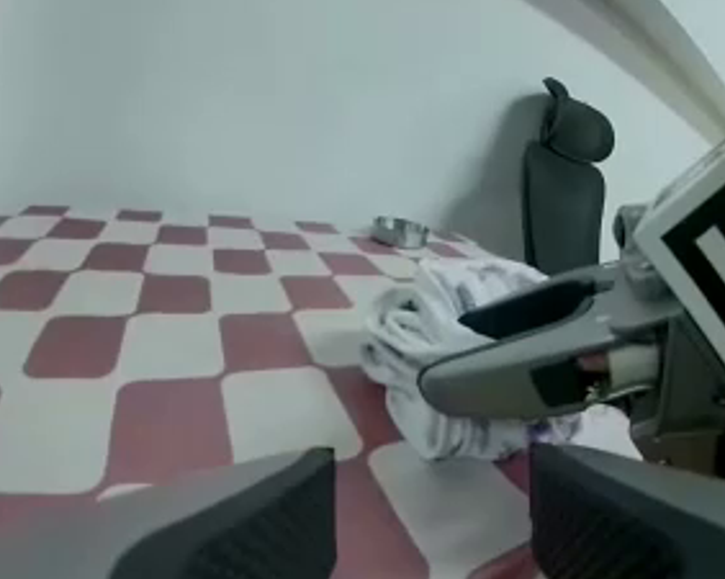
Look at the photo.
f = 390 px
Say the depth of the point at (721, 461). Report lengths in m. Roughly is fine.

0.12

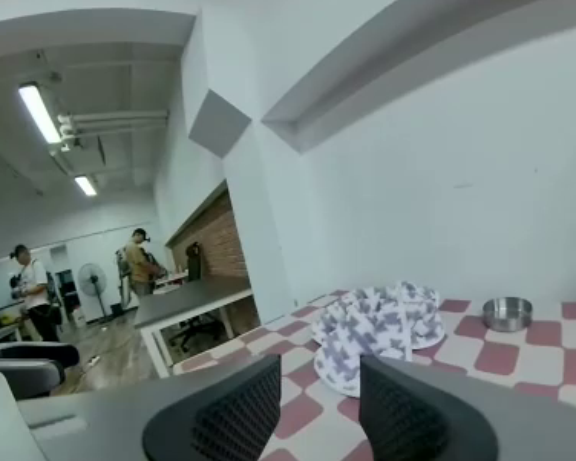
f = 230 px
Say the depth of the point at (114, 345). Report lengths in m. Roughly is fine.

2.94

